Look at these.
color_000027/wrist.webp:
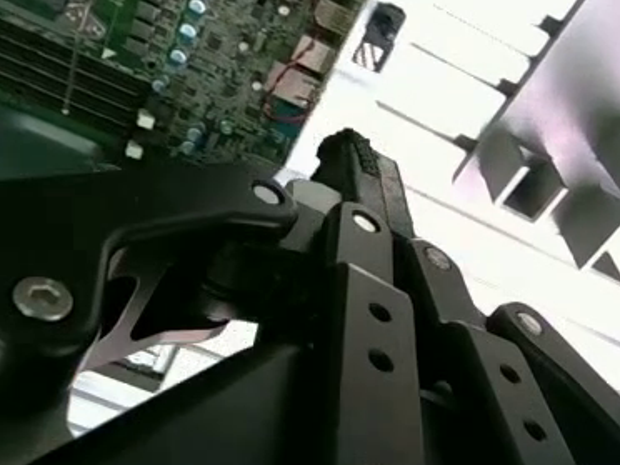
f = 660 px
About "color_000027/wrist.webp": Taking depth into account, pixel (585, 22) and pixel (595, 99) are 1.7in apart.
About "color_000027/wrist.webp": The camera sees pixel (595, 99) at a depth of 14.3in.
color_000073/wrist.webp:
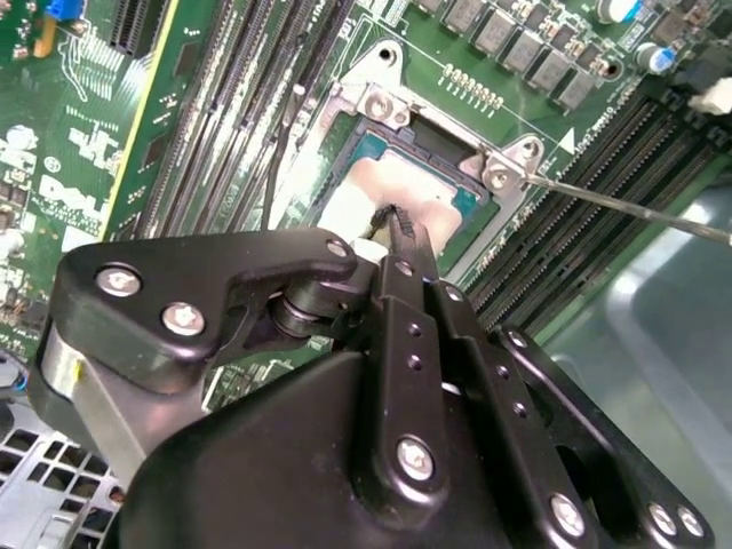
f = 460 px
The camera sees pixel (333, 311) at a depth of 4.5in.
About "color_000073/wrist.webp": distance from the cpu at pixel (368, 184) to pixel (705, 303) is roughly 4.6in
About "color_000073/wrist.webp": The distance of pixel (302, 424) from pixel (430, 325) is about 1.6in.
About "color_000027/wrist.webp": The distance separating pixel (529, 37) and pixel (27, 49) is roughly 10.6in.
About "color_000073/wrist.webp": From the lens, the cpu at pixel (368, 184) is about 5.9in away.
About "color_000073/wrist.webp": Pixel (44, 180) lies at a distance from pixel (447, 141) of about 5.6in.
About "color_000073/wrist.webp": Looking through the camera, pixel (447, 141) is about 5.9in away.
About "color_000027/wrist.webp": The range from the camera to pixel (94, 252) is 3.4in.
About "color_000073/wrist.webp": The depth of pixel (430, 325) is 4.0in.
